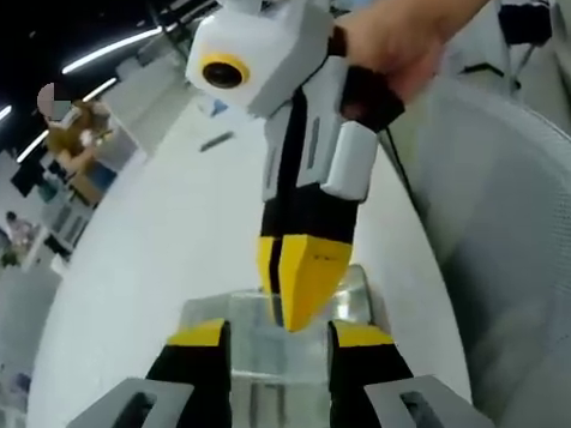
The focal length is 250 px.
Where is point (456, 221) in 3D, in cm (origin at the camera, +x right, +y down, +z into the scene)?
(19.9, 0.8, 24.8)

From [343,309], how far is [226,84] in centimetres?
20.4

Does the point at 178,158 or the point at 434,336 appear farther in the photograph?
the point at 178,158

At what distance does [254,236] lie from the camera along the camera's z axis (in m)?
0.393

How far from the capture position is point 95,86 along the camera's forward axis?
3053 millimetres

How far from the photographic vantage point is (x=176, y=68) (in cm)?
146.9

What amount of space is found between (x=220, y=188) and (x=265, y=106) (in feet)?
1.344

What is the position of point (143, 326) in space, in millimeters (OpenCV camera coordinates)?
(-248, 200, 367)

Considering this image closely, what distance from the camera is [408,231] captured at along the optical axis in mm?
284

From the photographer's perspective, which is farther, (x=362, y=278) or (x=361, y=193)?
(x=362, y=278)

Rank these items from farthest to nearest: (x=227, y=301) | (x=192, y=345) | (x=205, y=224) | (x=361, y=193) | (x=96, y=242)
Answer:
1. (x=96, y=242)
2. (x=205, y=224)
3. (x=227, y=301)
4. (x=361, y=193)
5. (x=192, y=345)

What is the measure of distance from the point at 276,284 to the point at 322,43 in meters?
0.126

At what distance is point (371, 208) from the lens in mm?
334

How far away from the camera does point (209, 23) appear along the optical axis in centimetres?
9.7

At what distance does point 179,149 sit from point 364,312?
0.874m

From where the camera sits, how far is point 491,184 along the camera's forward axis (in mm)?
198

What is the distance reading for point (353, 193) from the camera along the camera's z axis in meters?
0.105
